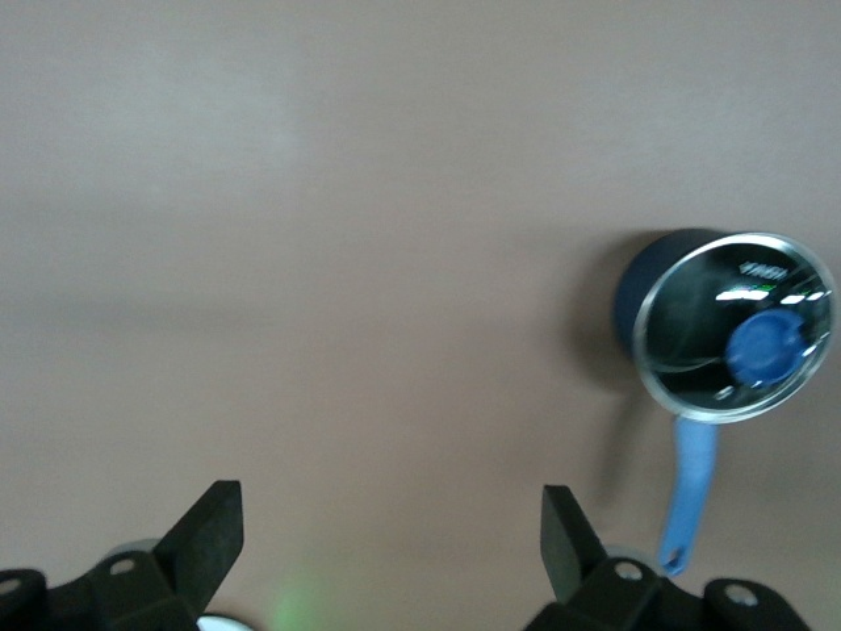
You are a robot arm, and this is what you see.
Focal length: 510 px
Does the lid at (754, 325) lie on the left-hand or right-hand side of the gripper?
right

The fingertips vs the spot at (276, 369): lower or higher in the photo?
lower

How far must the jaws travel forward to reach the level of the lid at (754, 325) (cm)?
23.9 cm

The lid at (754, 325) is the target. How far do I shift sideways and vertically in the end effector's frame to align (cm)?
27.1 cm to the right / 3.8 cm up

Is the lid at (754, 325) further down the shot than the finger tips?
no

